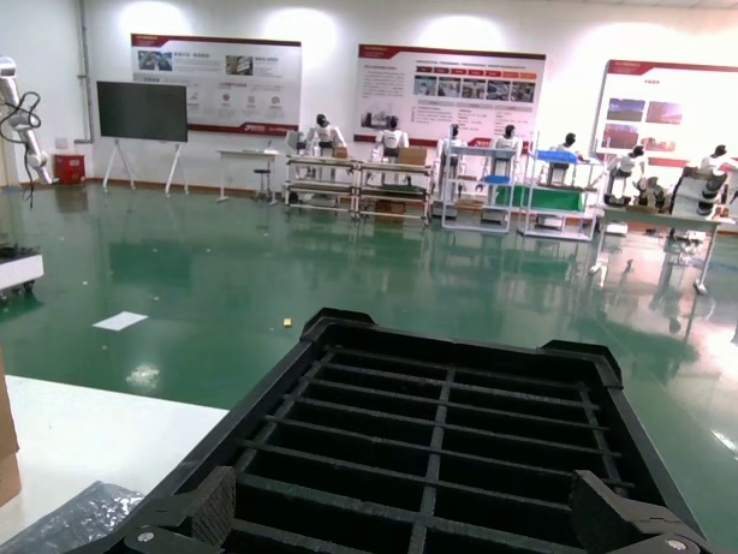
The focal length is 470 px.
Input: From this vantage point, how far off is the packaging seen at [59, 522]?
Output: 1.4 feet.
Input: Along the viewing direction, how far away is the spot at pixel [481, 99]?
Output: Close to 18.7 feet.
Input: Work out how far the spot at pixel [713, 33] is from the camera's viewpoint.
Output: That's 16.8 feet.
Input: Along the viewing direction, how far away is the spot at pixel [527, 200]?
Output: About 16.9 feet from the camera.
Input: How far is the spot at pixel [149, 260] from me, looking through this camera?
Output: Approximately 12.1 feet.
